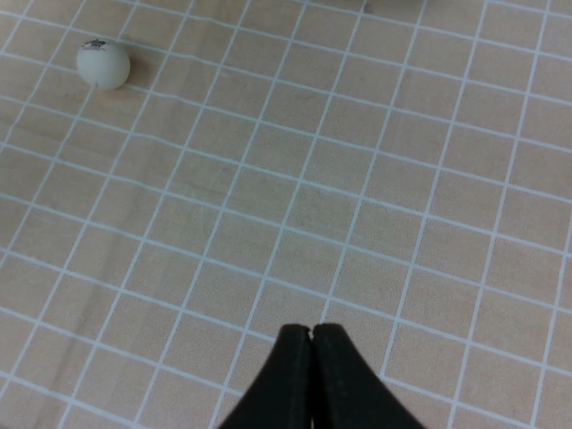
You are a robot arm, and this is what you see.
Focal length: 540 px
Is the separation between pixel 291,288 and the camera under 90 centimetres?
A. No
B. Yes
B. Yes

How far off is pixel 333,273 from whoever took this picture?
A. 38.1 centimetres
B. 23.3 centimetres
C. 62.2 centimetres
A. 38.1 centimetres

Pixel 145,299 — depth?
A. 38.7 centimetres
B. 58.6 centimetres
A. 38.7 centimetres

Please verify whether the lens is less than 70 centimetres from pixel 568,330.
A. Yes
B. No
A. Yes

depth from camera for pixel 170,266
A. 39.4 centimetres
B. 20.9 centimetres
A. 39.4 centimetres

Depth of pixel 466,161 from the viewer?
A. 40.1 centimetres
B. 77.1 centimetres
A. 40.1 centimetres

Using depth, how far is pixel 170,266 from pixel 568,330?
A. 16.0 centimetres
B. 27.6 centimetres
B. 27.6 centimetres

Depth reading at pixel 39,314?
A. 39.0 centimetres
B. 77.8 centimetres
A. 39.0 centimetres

